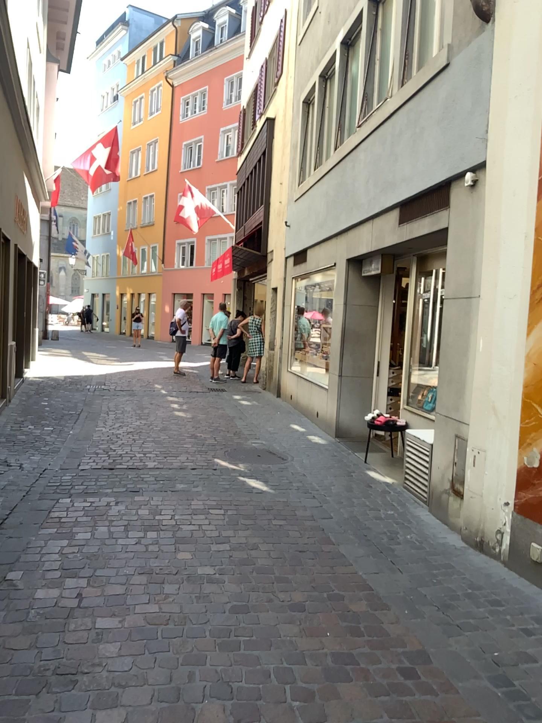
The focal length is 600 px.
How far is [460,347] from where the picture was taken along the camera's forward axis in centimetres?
441

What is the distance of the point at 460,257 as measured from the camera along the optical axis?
4.41 m

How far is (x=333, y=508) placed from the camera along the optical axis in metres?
4.68

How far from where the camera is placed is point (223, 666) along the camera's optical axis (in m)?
2.42

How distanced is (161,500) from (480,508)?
7.47ft

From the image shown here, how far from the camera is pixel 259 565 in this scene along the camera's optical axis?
3488 mm

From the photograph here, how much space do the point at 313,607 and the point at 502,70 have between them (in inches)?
132

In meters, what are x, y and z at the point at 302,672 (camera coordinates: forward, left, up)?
(2.43, -0.12, -1.25)

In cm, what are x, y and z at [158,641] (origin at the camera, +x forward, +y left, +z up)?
(258, 49, -120)

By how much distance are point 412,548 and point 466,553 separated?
1.10 ft

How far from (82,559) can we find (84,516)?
712mm

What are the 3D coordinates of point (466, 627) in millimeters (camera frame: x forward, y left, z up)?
(2920, -935, -1292)

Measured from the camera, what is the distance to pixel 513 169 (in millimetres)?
3682

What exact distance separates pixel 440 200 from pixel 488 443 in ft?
6.92

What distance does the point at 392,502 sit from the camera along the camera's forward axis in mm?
4906

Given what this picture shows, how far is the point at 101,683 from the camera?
2281 mm

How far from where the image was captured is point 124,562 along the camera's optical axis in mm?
3391

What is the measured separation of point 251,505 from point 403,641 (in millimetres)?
2001
